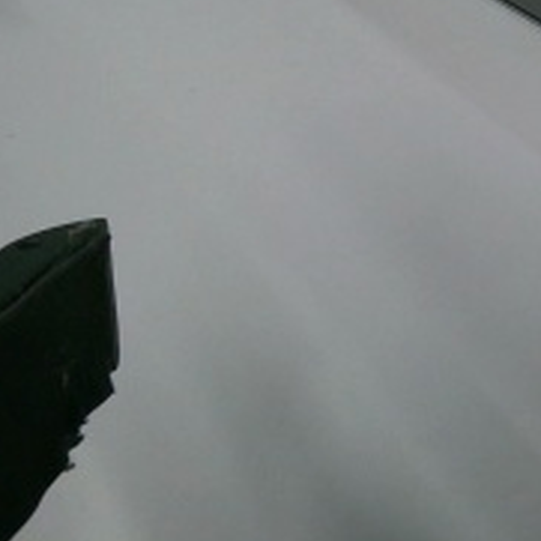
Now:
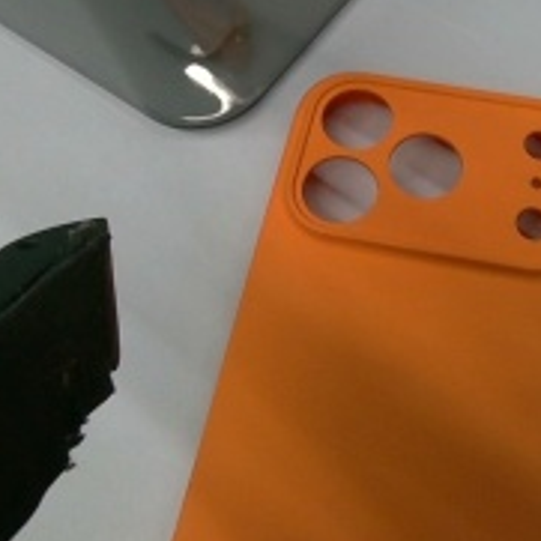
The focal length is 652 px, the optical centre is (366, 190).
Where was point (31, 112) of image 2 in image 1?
[489, 37]
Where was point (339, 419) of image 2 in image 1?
out of view
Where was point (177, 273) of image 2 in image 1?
out of view
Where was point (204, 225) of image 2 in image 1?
out of view
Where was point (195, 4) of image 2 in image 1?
out of view
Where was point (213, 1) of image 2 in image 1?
out of view
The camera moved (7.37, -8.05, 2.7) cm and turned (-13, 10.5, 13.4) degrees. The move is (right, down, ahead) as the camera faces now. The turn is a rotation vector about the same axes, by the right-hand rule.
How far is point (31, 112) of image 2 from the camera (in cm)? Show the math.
Same point in image 1: (489, 37)
Lens distortion: small
Without the rotation = (489, 37) rotated by (13, -10.5, -13.4) degrees = (314, -139)
Shift in x = 314 - 31 = 283 px
Pixels from centre = 314 - 366 = -52 px
Depth = (focal length * move right - pixels from centre * move ahead) / shift = (652 * 7.37 - (-52) * 2.7) / 283 = (4805.24 - (-140.4)) / 283 = 4945.64 / 283 = 17.5 cm
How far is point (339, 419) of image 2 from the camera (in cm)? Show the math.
Same point in image 1: out of view, so can't triangulate
Depth ~ 12.8 cm
